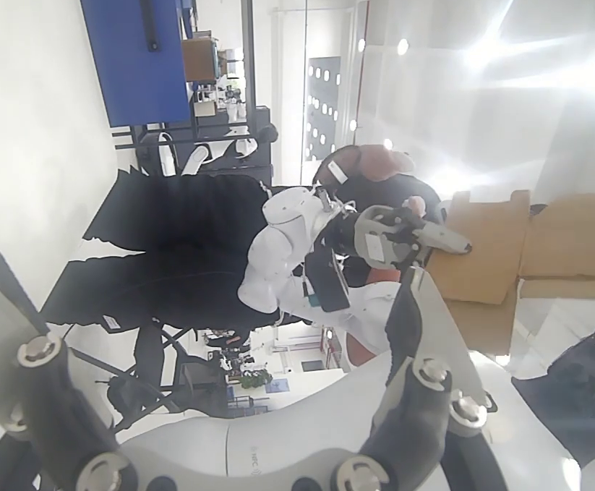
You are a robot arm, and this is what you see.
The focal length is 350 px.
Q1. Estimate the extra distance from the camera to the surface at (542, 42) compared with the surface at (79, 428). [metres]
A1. 5.00 meters

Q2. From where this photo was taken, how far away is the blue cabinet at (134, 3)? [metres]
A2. 0.57 meters

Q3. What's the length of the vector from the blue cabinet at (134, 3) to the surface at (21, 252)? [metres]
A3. 0.51 meters

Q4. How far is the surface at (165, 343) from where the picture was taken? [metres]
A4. 2.09 meters

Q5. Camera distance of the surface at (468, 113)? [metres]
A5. 6.02 meters

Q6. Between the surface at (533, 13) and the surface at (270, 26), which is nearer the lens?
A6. the surface at (533, 13)

